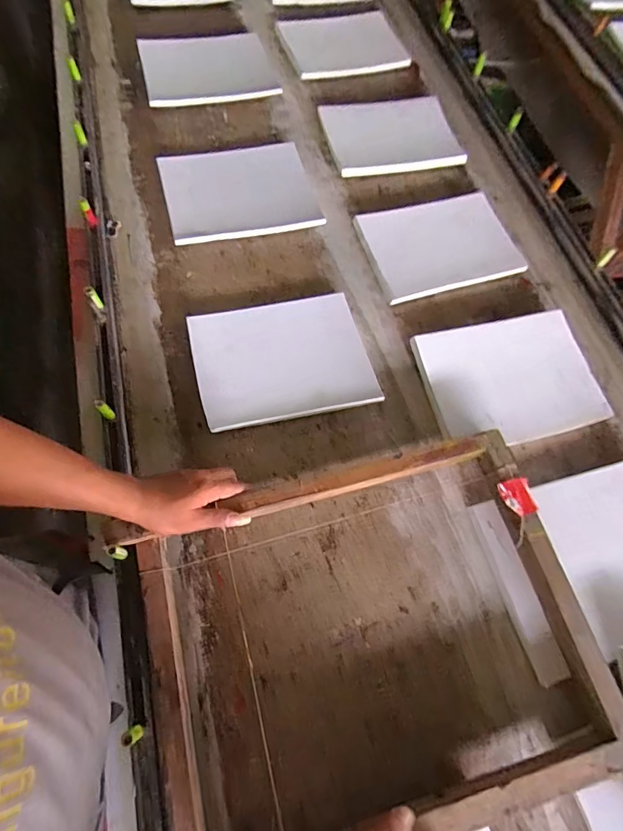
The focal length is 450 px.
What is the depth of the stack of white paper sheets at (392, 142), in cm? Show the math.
Edge pixels: (329, 142), (451, 132)
Real size ≈ 25.1 cm
Size in pixels = sqrt((451 - 329)^2 + (142 - 132)^2) = 122 px
Depth = focal length * real size / size in pixels = 450 * 25.1 / 122 = 92.6 cm
